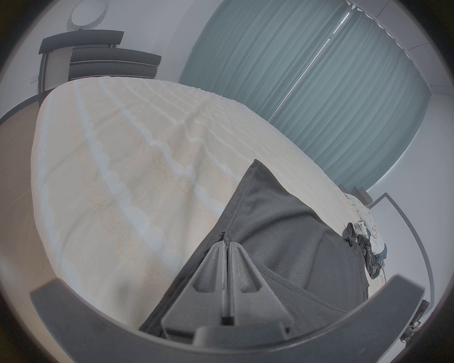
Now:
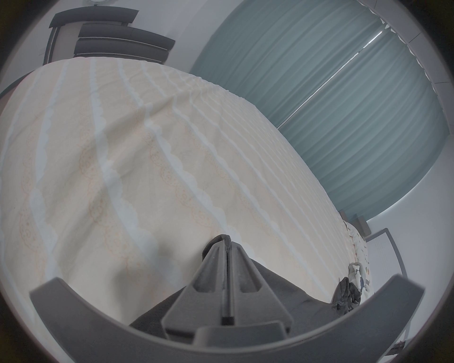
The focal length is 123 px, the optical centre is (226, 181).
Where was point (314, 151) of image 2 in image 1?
[305, 135]
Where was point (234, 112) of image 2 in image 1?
[234, 112]
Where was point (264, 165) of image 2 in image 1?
[265, 145]
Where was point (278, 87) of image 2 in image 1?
[262, 84]
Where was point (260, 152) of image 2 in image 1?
[260, 137]
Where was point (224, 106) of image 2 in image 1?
[226, 108]
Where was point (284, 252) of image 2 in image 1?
[290, 189]
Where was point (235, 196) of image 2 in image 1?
[254, 157]
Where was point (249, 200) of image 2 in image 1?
[262, 160]
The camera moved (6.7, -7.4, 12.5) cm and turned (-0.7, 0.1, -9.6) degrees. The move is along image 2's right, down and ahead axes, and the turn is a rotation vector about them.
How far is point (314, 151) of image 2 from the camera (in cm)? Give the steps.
In image 1: (305, 135)
Lens distortion: too large to triangulate
Estimated depth ~ 117.1 cm
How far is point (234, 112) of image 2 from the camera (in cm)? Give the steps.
In image 1: (234, 112)
Lens distortion: too large to triangulate
Estimated depth ~ 45.1 cm
